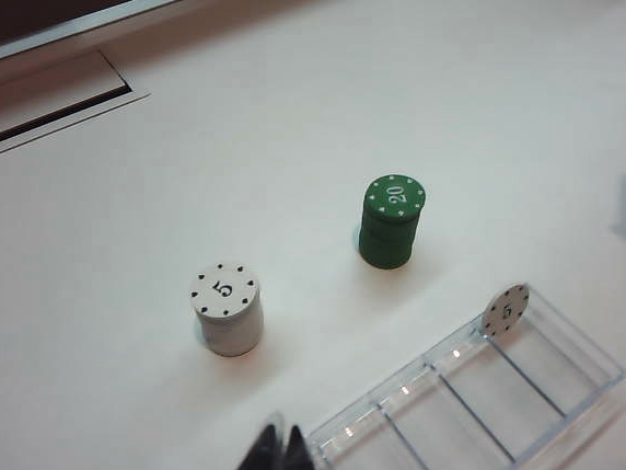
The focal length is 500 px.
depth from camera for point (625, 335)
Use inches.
About 12.2 inches.
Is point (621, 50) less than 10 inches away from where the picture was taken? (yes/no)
No.
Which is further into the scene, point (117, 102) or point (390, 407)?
Point (117, 102).
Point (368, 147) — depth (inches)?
About 17.1 inches.
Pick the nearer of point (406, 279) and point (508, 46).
Point (406, 279).
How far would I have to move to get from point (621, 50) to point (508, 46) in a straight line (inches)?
About 4.5 inches.
